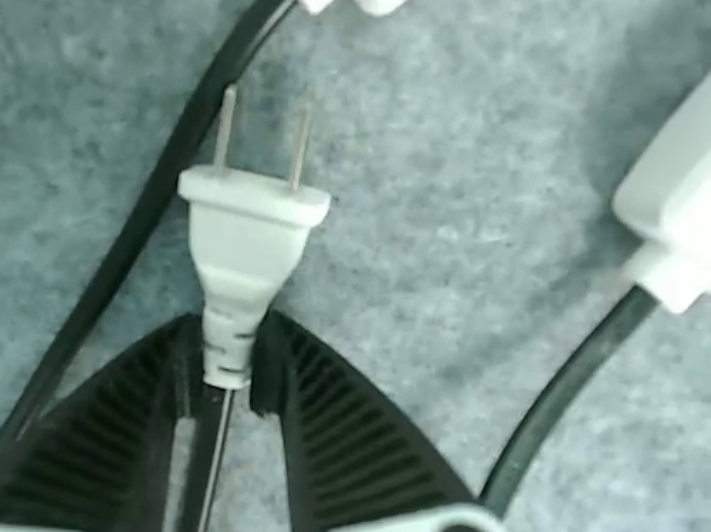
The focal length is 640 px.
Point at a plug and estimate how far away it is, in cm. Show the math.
Pixel: (233, 237)
Endpoints: (190, 213), (297, 263)
Apparent size = √((297 - 190)² + (263 - 213)²) = 118 px
True size ≈ 1.8 cm
Depth = focal length × true size / apparent size = 640 × 1.8 / 118 = 9.8 cm
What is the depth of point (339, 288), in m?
0.110
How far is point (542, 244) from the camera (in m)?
0.108
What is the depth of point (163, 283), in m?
0.110
